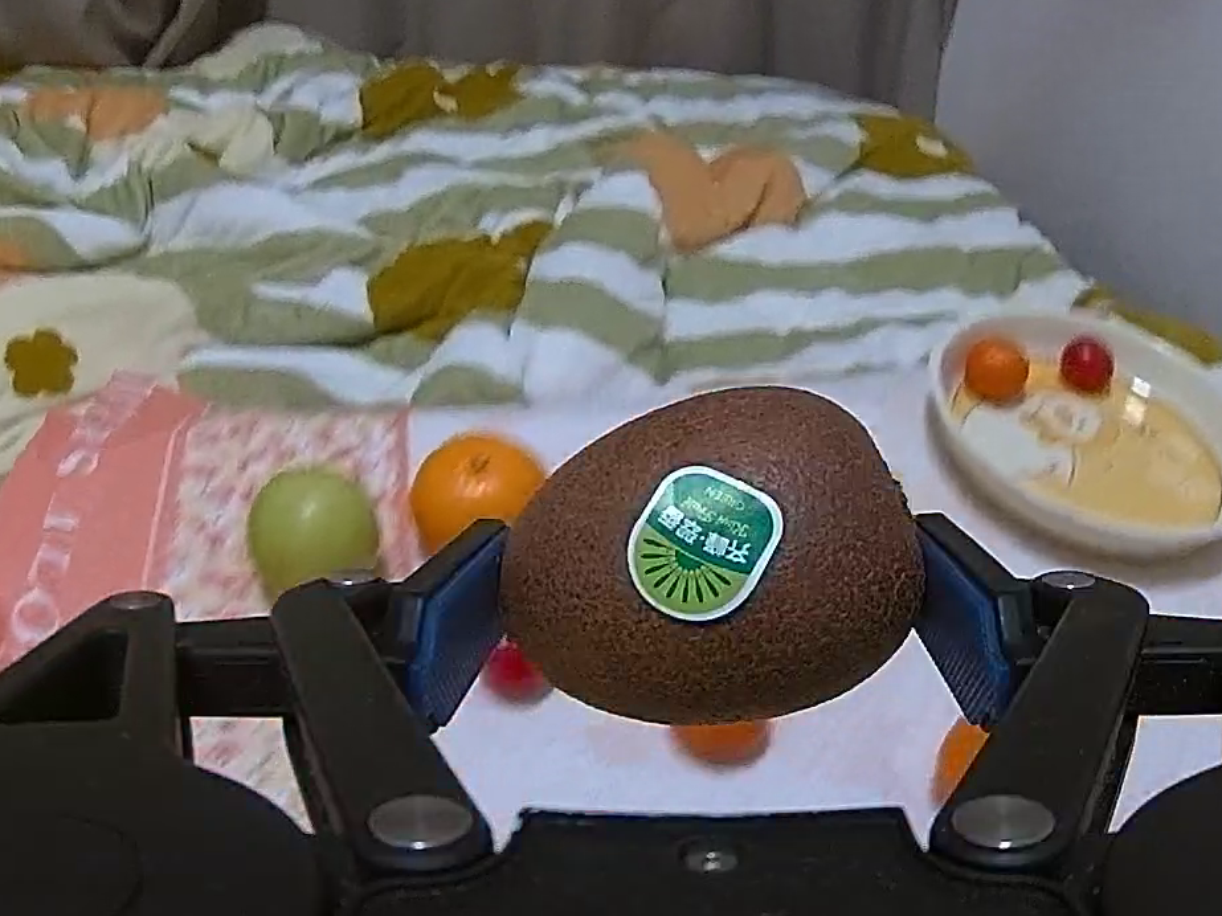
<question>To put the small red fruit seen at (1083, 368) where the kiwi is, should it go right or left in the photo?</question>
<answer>left</answer>
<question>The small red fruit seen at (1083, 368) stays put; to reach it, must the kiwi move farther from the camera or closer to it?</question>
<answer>farther</answer>
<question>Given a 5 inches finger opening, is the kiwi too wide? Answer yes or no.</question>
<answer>No</answer>
